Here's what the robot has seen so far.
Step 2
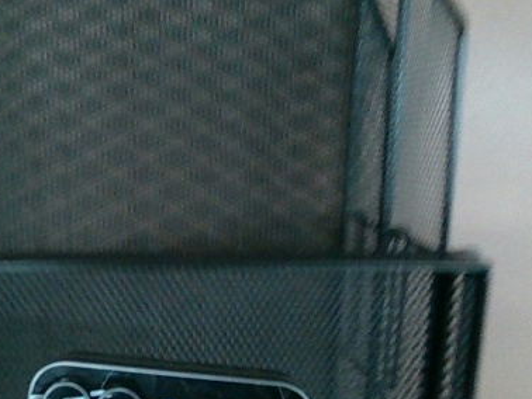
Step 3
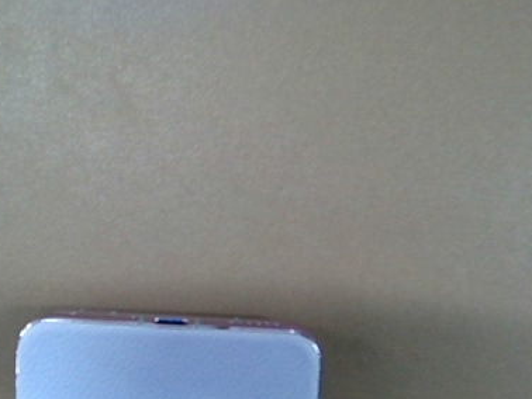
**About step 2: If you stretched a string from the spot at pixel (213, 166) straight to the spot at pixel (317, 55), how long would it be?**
roughly 8.9 cm

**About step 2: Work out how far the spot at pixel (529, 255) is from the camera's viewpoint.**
roughly 37.7 cm

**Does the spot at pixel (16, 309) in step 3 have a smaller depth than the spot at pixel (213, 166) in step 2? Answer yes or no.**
yes

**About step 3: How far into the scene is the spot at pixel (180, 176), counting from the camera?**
roughly 14.6 cm

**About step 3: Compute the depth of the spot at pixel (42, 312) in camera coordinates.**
roughly 13.9 cm

